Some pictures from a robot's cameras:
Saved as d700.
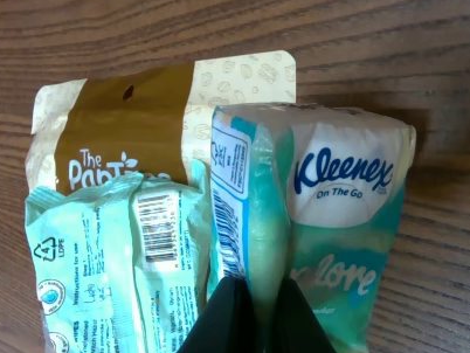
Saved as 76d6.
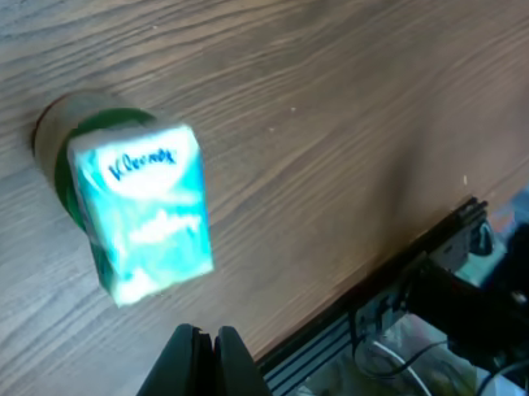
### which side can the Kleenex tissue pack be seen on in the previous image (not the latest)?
right

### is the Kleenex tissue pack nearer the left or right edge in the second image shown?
left

